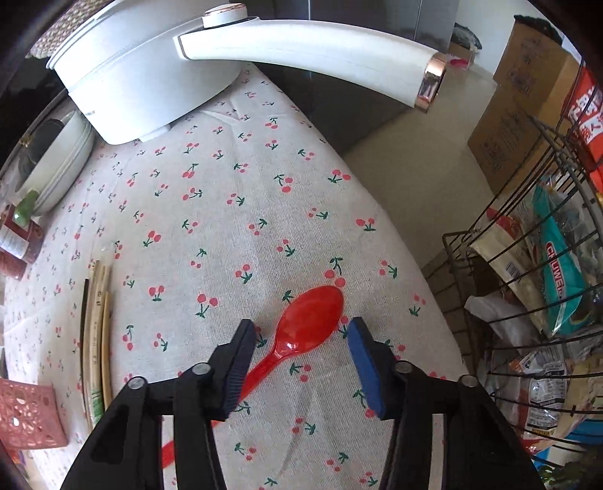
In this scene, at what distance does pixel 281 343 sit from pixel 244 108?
0.751 feet

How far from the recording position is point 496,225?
0.611 feet

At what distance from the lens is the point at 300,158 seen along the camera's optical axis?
6.64 inches

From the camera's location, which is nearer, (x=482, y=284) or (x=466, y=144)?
(x=482, y=284)

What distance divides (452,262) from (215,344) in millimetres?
265

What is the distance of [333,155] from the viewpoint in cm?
17.1

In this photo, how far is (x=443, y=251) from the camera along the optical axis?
259 millimetres

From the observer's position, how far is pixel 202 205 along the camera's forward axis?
6.21 inches

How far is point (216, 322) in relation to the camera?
0.419 ft

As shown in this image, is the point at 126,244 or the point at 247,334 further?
the point at 126,244

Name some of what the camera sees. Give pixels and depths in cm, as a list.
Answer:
- red spoon (309, 320): 11.9 cm

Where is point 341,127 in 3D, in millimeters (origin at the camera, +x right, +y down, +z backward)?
(86, -312, -456)

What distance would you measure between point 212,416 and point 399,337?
102 mm

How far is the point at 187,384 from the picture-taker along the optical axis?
66 millimetres

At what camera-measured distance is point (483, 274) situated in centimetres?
21.3

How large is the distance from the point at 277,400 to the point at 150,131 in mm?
276

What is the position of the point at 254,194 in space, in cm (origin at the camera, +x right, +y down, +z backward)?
(-3.5, -5.1, -15.9)

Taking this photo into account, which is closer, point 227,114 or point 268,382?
point 268,382
